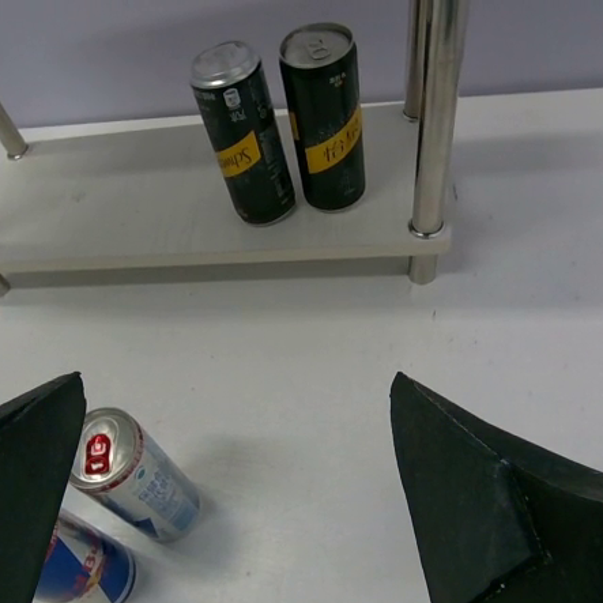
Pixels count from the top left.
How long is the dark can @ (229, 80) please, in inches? Around 6.0 inches.
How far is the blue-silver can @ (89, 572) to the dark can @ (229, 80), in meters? Around 0.342 meters.
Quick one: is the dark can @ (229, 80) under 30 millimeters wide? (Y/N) N.
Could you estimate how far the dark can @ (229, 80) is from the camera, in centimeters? Around 37.8 centimeters.
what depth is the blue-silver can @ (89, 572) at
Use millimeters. Around 333 millimeters.
